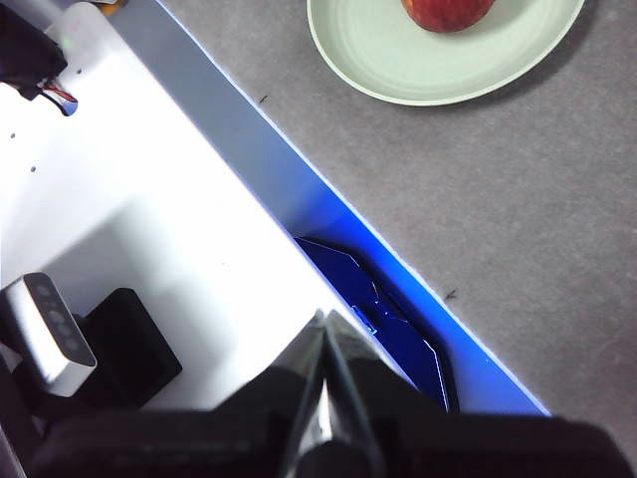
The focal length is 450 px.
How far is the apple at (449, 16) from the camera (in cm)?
30.8
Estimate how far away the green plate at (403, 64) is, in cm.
31.6
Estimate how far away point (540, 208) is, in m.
0.299
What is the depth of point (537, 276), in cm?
29.1
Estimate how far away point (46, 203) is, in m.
0.415
